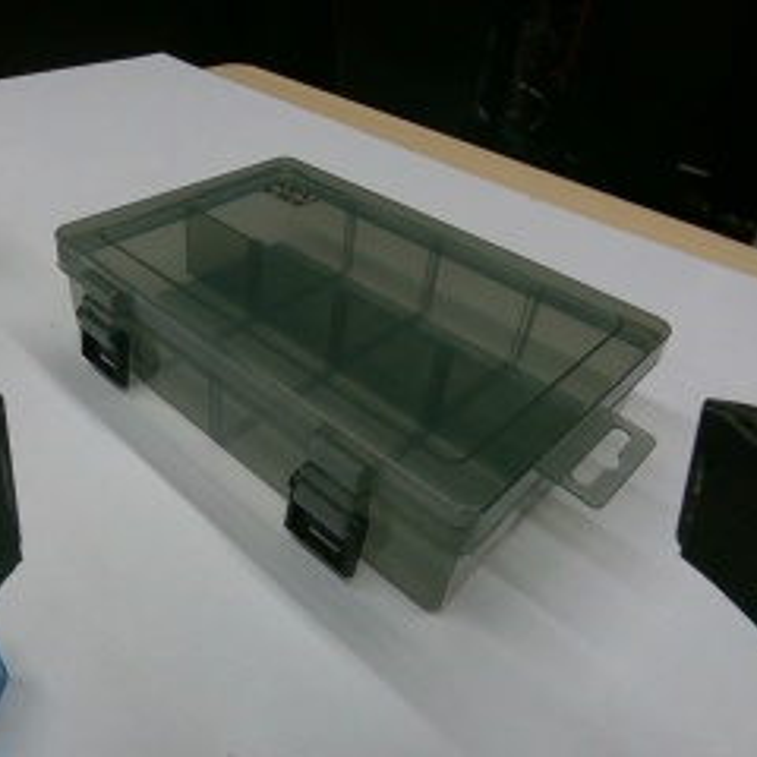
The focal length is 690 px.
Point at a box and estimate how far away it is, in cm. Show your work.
Position in the image: (395, 364)
Opposite edges: (57, 250), (611, 494)
Apparent span = √((611 - 57)² + (494 - 250)²) = 605 px
True span ≈ 21.6 cm
Distance = focal length · true span / apparent span = 690 · 21.6 / 605 = 24.6 cm
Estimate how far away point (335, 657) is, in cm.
18.9
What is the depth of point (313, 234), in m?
0.352
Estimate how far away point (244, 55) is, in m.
1.293
